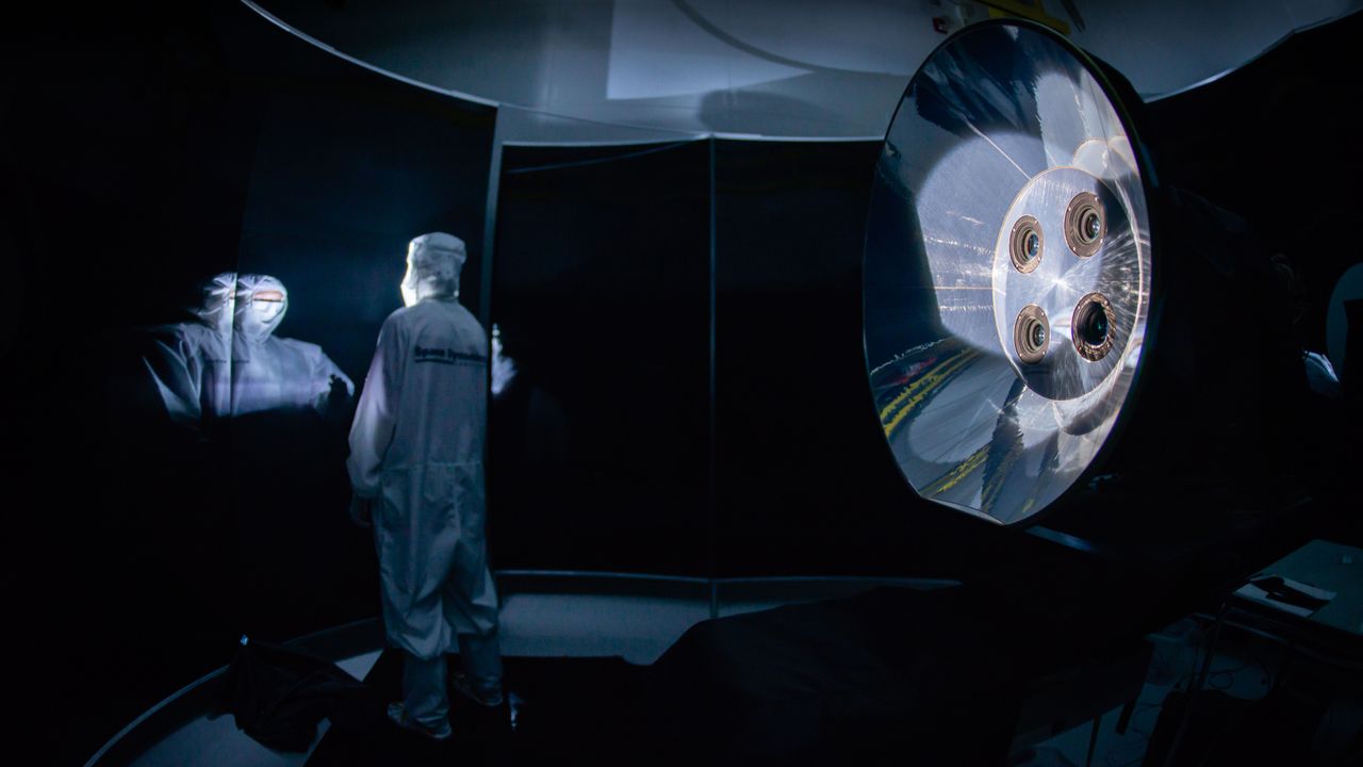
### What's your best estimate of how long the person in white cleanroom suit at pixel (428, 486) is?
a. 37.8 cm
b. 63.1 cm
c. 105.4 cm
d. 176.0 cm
d.

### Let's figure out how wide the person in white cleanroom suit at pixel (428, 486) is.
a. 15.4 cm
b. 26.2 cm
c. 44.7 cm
c.

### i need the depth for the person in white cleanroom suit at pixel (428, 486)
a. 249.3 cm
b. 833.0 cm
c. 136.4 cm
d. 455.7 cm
a.

